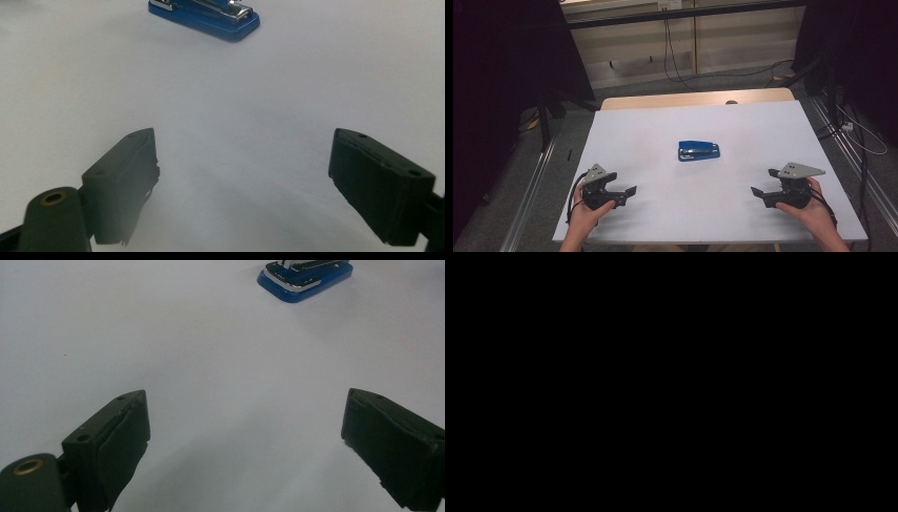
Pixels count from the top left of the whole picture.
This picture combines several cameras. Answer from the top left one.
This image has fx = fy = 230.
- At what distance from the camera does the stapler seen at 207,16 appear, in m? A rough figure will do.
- I'd estimate 0.23 metres.
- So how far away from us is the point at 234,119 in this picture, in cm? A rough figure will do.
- That's 17 centimetres.
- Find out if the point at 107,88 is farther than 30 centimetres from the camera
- No
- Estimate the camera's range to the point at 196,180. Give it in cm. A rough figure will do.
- It's 14 centimetres away.
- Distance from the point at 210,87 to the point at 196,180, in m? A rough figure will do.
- Approximately 0.08 metres.
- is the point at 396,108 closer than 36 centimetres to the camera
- Yes
